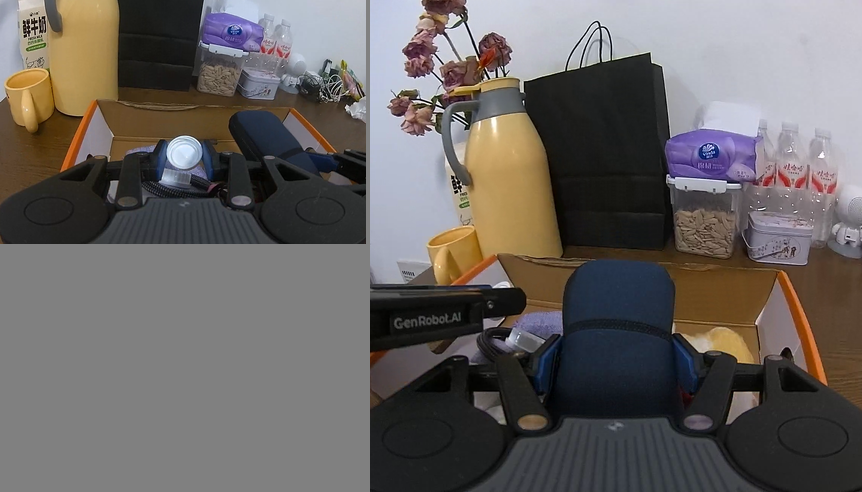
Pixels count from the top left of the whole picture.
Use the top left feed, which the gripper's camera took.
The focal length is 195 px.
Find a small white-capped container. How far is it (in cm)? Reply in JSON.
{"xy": [184, 152], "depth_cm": 13.5}
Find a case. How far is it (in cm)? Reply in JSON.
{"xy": [262, 134], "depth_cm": 17.0}
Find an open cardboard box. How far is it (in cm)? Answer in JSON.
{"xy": [186, 108], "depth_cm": 27.5}
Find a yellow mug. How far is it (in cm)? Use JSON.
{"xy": [28, 97], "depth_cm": 22.7}
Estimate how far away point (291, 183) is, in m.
0.07
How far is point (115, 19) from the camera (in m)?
0.30
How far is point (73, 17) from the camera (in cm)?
23.9
